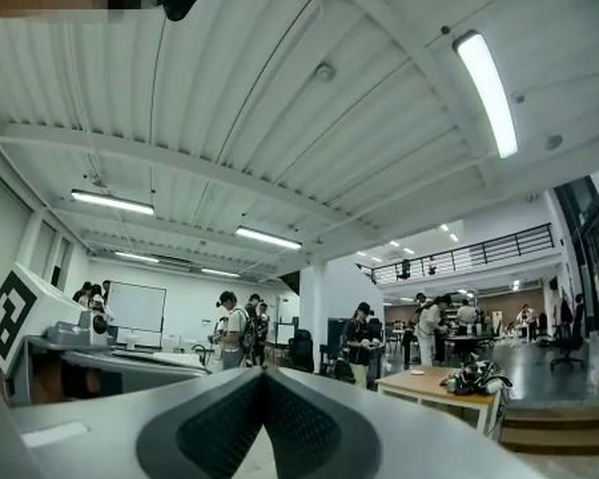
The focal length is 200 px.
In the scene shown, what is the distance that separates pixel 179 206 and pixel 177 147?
4.518 ft

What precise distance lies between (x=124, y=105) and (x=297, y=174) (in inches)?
76.74

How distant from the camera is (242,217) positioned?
3.396 m

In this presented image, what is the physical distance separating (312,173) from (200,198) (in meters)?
1.678

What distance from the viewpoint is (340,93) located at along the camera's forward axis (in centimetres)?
148.0

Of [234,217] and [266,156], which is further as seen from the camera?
[234,217]

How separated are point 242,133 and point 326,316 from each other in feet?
12.502

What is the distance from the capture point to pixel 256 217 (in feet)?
11.160

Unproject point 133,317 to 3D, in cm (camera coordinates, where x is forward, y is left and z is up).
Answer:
(305.7, 336.1, -151.9)

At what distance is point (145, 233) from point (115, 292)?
1489mm

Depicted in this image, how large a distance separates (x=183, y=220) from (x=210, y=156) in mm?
1884

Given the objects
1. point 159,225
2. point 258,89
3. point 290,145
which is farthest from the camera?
point 159,225

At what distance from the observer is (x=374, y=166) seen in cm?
227.1

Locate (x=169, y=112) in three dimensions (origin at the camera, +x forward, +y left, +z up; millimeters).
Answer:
(1467, 1116, 1198)

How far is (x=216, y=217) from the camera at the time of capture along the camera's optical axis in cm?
335.2

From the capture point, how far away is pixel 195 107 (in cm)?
147.6

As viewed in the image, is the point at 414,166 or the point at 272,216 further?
the point at 272,216

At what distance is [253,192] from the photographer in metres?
2.358

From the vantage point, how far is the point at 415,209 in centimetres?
302.6

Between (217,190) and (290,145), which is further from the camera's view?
(217,190)

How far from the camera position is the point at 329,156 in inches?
84.13

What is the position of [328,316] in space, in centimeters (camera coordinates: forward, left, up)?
(428.1, -66.9, -169.0)

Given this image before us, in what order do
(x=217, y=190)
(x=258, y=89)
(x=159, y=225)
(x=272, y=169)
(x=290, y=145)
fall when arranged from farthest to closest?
(x=159, y=225), (x=217, y=190), (x=272, y=169), (x=290, y=145), (x=258, y=89)
